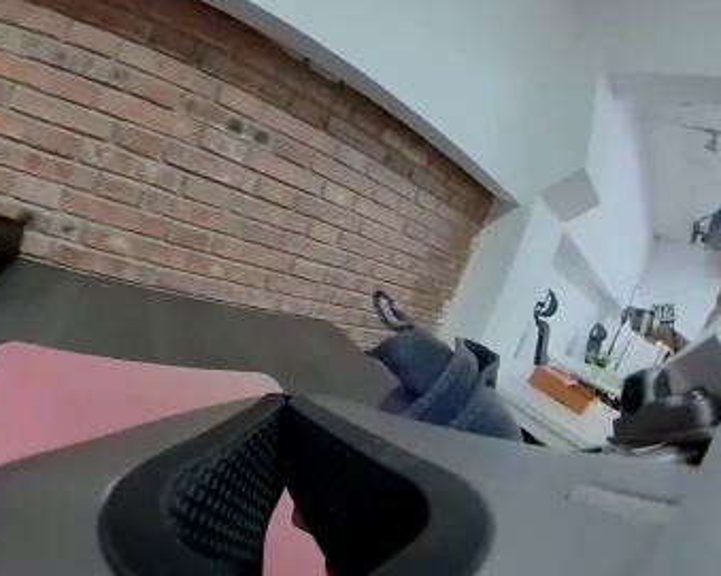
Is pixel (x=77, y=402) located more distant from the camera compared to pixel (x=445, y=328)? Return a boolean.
false
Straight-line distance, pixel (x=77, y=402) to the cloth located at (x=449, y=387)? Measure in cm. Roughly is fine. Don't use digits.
forty-one centimetres
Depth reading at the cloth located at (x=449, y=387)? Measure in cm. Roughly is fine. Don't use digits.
thirteen centimetres
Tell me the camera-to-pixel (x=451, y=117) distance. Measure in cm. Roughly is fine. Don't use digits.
ninety centimetres
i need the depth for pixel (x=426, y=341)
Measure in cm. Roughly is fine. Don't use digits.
fourteen centimetres
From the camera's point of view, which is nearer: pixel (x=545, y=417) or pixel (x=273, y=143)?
pixel (x=273, y=143)
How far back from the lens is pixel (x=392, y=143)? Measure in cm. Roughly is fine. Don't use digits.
ninety-six centimetres
